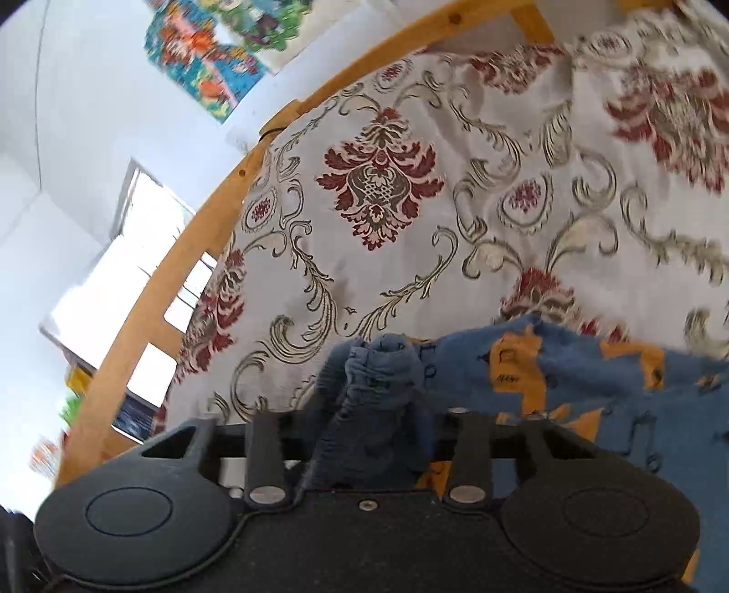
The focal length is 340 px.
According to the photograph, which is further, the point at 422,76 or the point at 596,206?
the point at 422,76

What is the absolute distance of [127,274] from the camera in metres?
1.59

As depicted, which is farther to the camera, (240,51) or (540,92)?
(240,51)

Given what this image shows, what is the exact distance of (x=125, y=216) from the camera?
1.37 meters

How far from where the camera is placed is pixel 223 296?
408 mm

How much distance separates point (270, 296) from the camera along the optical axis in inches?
14.48

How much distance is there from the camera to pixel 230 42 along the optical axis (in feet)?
1.77

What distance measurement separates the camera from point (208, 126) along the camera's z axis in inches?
30.68

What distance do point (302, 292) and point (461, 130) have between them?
28.0 centimetres

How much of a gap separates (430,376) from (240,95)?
80.5 cm

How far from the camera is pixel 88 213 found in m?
1.32

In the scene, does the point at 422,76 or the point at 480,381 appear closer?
the point at 480,381

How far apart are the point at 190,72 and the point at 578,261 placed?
94.4cm

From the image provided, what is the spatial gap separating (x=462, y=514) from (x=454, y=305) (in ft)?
0.87

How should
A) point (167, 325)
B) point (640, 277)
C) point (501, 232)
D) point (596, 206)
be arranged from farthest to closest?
point (167, 325) > point (501, 232) > point (596, 206) > point (640, 277)

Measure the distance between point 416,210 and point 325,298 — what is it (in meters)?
0.14

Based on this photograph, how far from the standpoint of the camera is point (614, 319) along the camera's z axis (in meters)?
0.20

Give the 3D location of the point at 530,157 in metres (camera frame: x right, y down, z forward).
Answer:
(0.182, -0.177, 0.324)

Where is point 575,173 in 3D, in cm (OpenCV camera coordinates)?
(18.5, -12.7, 24.7)

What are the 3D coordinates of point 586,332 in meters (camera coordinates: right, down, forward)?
(0.157, 0.013, 0.211)

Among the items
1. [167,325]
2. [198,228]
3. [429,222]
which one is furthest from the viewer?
[198,228]

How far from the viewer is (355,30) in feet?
1.59

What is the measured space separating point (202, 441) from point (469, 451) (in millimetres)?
64
